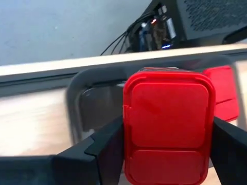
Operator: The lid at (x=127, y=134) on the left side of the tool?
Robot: yep
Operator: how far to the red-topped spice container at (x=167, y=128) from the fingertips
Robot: 0.026 meters
